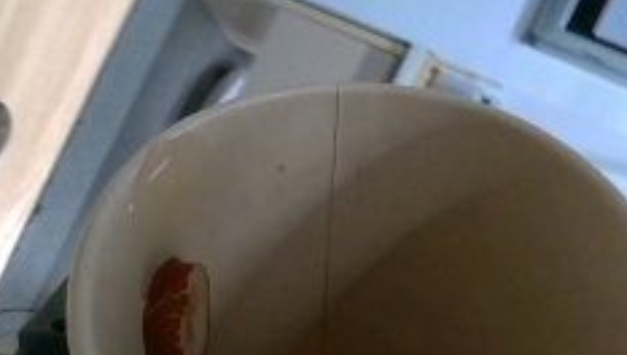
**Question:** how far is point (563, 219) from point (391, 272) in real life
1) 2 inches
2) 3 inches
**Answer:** 1

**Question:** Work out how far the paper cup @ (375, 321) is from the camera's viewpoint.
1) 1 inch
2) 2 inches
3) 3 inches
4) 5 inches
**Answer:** 4

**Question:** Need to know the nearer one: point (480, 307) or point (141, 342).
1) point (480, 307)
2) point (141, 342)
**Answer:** 2

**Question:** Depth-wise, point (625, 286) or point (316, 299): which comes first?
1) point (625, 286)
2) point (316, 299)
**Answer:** 1

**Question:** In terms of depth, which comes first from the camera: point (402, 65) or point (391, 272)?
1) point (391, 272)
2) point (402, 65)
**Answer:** 1

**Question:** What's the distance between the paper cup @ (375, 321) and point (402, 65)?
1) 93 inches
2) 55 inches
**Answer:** 2

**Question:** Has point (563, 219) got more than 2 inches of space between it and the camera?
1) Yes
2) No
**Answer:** 1

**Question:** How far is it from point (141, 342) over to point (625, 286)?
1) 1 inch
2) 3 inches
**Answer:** 2

